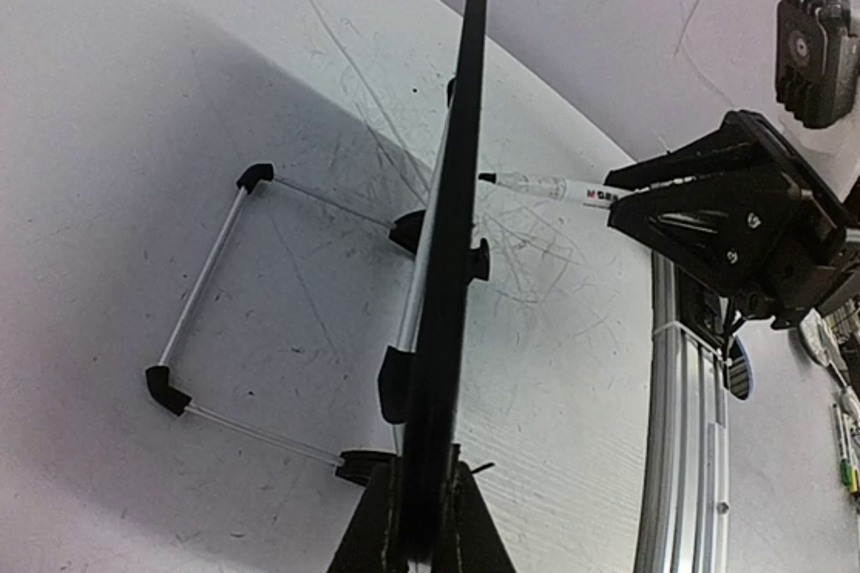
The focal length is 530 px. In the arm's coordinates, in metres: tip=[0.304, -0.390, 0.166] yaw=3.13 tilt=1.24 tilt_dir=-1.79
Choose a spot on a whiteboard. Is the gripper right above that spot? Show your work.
Whiteboard: at (462, 161)
Going straight down, the gripper lands at: (241, 535)
Gap right in the image ≈ -0.016 m (measured parallel to the ground, though from here the point appears right of the landing spot)
Gap up in the image ≈ 0.045 m
Image right, in the arm's axes = (cos(yaw), sin(yaw)) = (cos(3.13), sin(3.13)) = (-1.000, 0.012)
Image up, in the arm's axes = (-sin(yaw), cos(yaw)) = (-0.012, -1.000)
Move = gap right * image right + gap up * image up = -0.016 * (-1.000, 0.012) + 0.045 * (-0.012, -1.000) = (0.015, -0.045) m
Goal = tip + move = (0.304, -0.390) + (0.015, -0.045) = (0.319, -0.435) m
Distance to move = sqrt(0.015^2 + (-0.045)^2) = 0.047 m
Lined up (within 0.02 m)? 0.047 >= 0.02, so no
